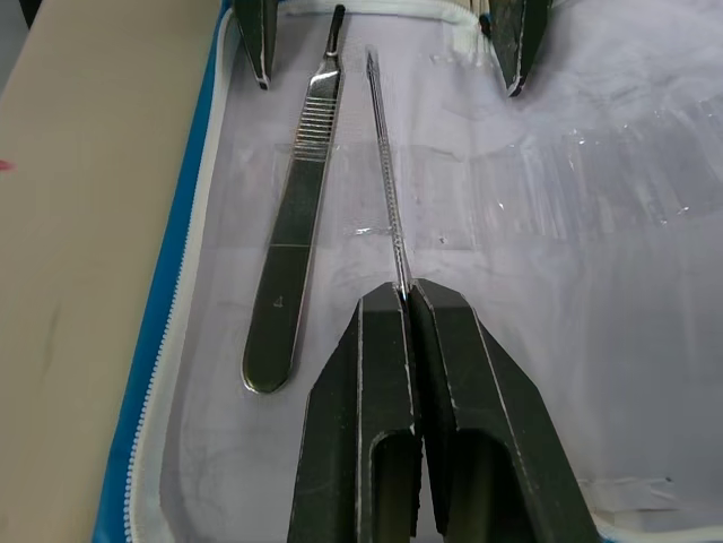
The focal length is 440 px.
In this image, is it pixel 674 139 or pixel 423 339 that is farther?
pixel 674 139

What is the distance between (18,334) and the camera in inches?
4.27

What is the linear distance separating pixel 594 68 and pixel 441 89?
47 millimetres

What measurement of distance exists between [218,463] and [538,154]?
115 mm

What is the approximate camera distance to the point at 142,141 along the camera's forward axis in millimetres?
135

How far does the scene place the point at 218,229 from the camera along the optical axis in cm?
11.6

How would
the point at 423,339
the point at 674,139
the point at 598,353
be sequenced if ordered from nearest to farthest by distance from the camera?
the point at 423,339
the point at 598,353
the point at 674,139

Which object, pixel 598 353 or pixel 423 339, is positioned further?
pixel 598 353

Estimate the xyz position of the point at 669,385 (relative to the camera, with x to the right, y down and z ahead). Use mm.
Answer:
(69, 26, 100)

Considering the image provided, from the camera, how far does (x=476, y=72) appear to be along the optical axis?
14.3 cm

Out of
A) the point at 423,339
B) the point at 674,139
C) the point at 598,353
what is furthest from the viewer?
the point at 674,139

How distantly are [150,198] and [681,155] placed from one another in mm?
150

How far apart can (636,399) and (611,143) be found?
0.238 ft

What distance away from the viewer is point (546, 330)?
107mm

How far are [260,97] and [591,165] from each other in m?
0.099

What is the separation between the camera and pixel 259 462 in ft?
0.307

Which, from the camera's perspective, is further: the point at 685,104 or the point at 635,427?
the point at 685,104

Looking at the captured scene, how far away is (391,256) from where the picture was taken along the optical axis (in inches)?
4.51

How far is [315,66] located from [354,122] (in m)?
0.026

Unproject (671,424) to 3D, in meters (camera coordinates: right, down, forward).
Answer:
(0.067, 0.034, 0.097)

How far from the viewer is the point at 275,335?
0.344 feet

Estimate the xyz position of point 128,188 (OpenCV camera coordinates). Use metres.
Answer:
(-0.067, -0.023, 0.127)

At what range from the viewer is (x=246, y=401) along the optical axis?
0.099 meters
